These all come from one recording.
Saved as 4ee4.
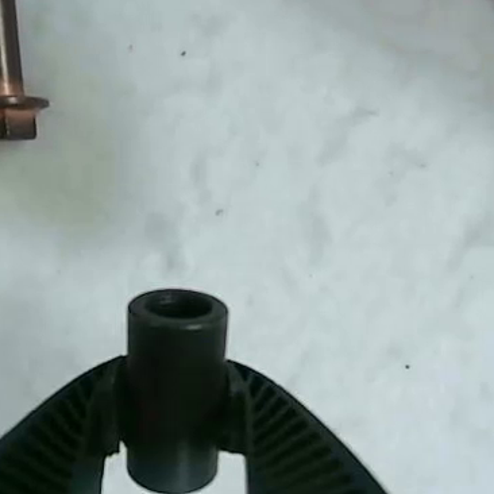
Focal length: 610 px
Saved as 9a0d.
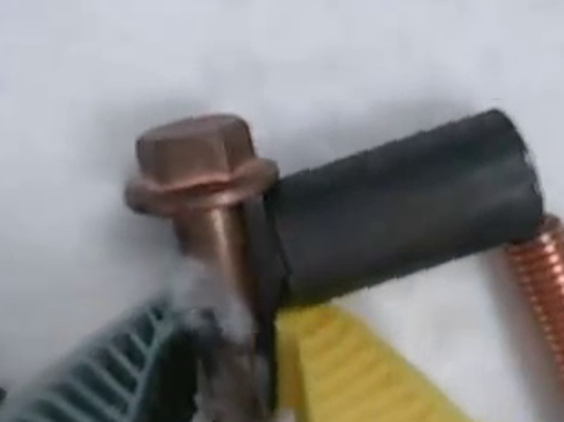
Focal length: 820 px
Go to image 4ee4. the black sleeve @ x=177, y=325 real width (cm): 2.0
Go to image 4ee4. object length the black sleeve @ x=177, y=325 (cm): 4.1
